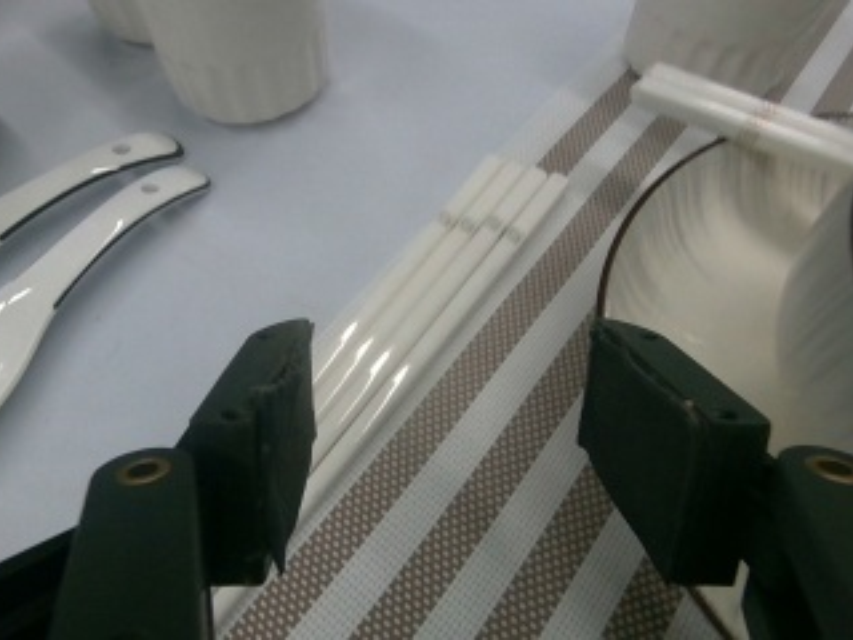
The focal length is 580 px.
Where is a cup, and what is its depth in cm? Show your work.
Position in the image: (241, 46)
Endpoints: (161, 62), (326, 62)
Size in the image = 326 - 161 = 165 px
True size ≈ 5.9 cm
Distance from the camera = focal length × true size / size in the image = 580 × 5.9 / 165 = 20.7 cm
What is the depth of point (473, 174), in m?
0.202
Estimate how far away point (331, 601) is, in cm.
13.7
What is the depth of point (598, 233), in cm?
19.3
